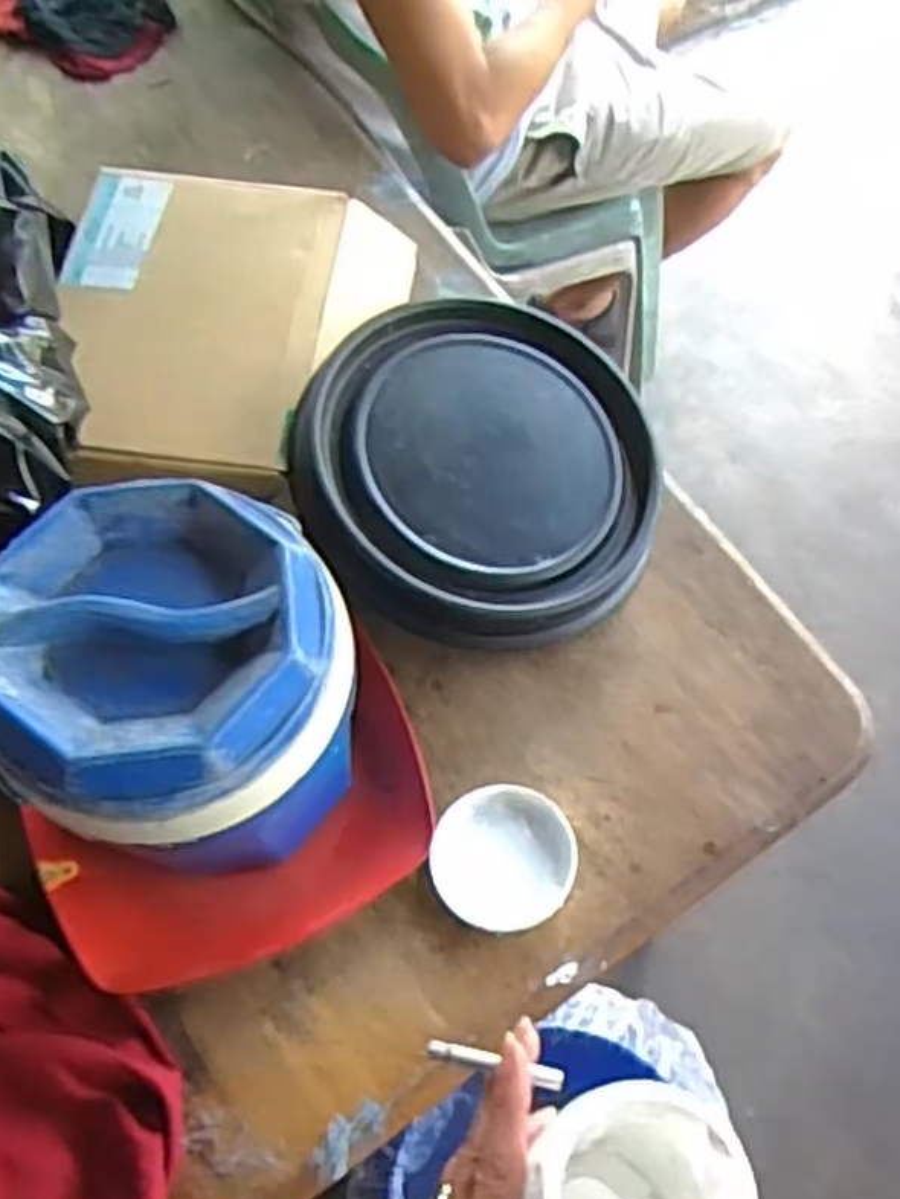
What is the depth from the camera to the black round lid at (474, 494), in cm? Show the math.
Opposite edges: (286, 472), (662, 472)
Real size across the view ~ 27.1 cm
Size in the image = 662 - 286 = 376 px
Focal length ~ 1030 px
Depth = focal length * real size / size in the image = 1030 * 27.1 / 376 = 74.2 cm
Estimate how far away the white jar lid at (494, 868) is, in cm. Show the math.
Opposite edges: (428, 859), (579, 859)
Real size across the view ~ 9.8 cm
Size in the image = 579 - 428 = 151 px
Depth = focal length * real size / size in the image = 1030 * 9.8 / 151 = 66.8 cm
